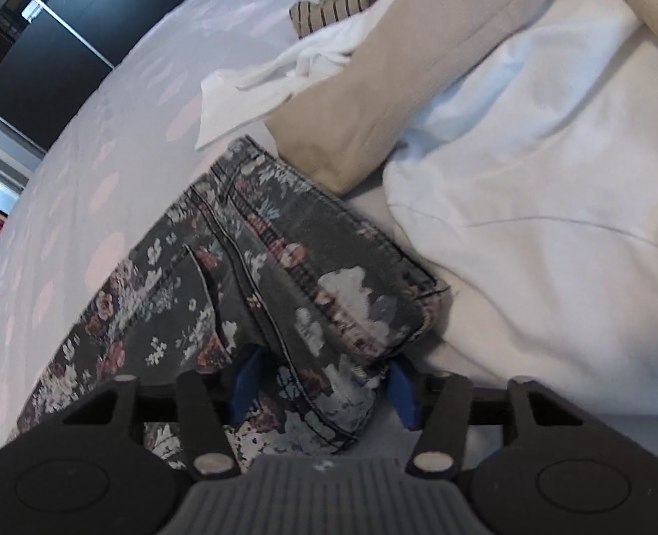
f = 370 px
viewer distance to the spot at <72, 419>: 64 millimetres
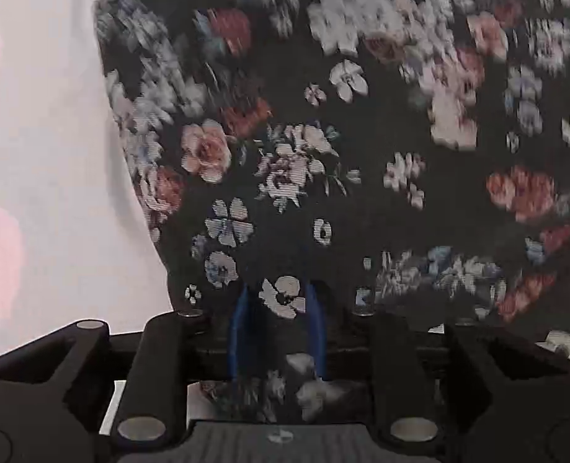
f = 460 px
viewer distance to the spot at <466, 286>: 162 millimetres
